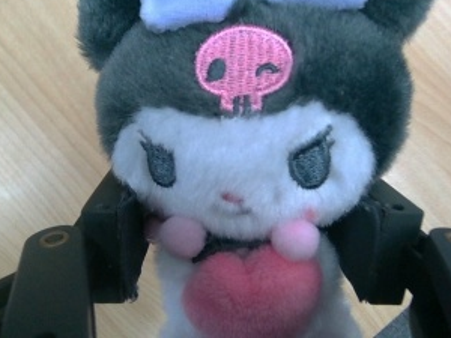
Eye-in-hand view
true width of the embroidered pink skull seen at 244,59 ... 1.6 cm
